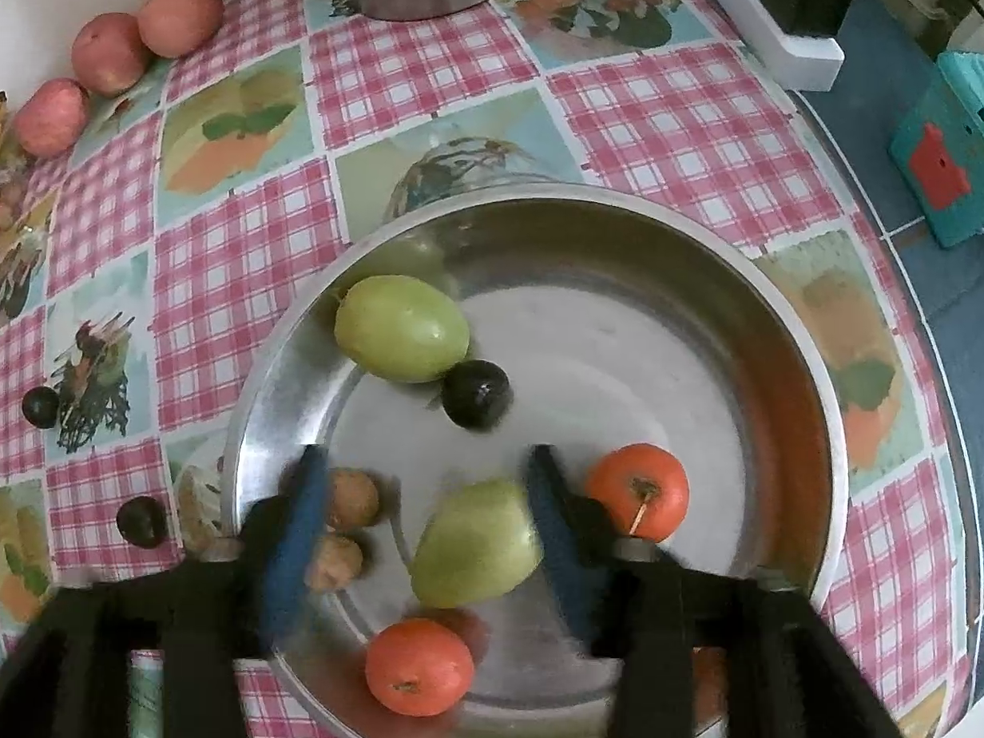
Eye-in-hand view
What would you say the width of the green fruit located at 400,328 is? 4.8 cm
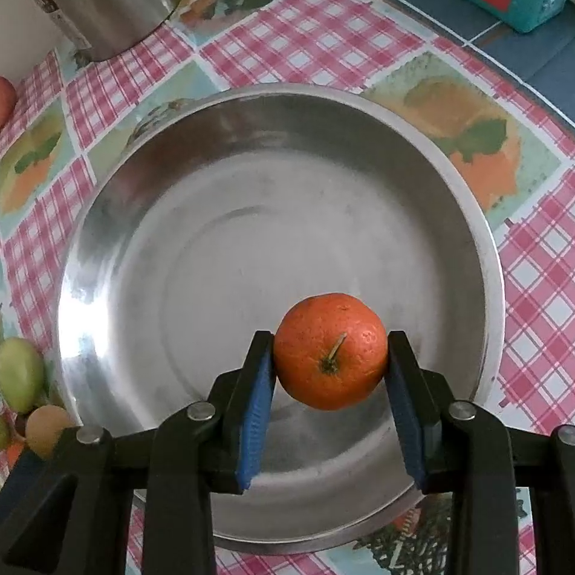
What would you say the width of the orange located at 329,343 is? 3.4 cm
